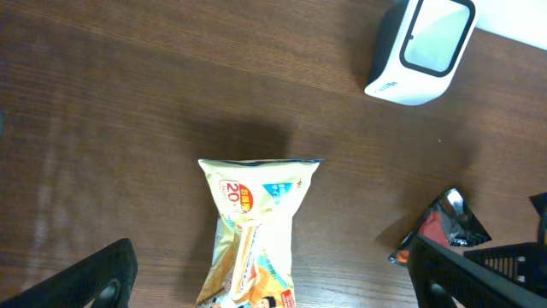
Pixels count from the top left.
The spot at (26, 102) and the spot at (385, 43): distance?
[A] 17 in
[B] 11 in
A
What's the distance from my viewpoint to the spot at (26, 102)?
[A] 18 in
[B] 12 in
B
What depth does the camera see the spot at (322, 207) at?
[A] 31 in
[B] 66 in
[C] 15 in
C
